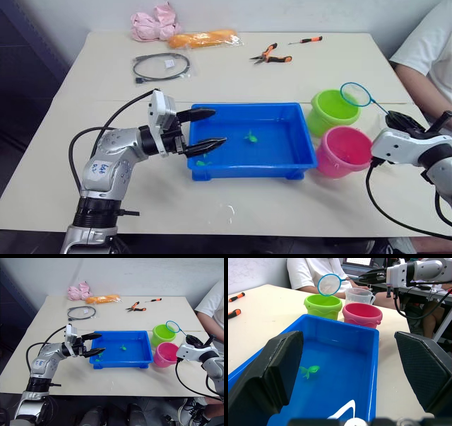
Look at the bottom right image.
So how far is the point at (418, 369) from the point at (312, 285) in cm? 87.8
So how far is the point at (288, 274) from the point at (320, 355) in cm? 80.0
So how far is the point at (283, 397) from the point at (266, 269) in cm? 92.2
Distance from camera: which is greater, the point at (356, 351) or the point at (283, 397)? point at (356, 351)
